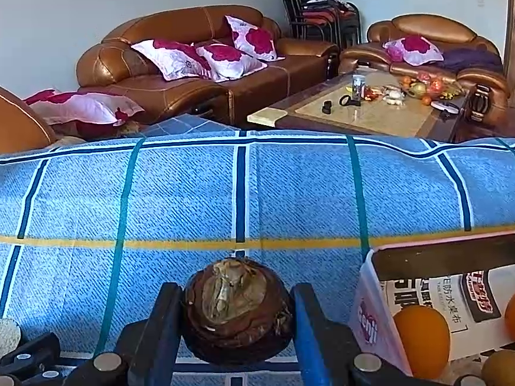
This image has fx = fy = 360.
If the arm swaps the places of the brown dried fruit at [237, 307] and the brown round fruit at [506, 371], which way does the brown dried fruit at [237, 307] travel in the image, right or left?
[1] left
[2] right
2
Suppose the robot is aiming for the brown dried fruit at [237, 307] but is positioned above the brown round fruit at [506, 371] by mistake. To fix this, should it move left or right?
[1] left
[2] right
1
